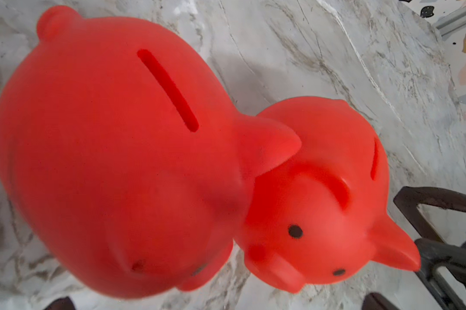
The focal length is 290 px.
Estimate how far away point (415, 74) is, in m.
0.509
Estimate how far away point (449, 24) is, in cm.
65.7
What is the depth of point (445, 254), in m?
0.158
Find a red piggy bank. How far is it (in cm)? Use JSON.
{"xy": [131, 158], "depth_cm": 9.1}
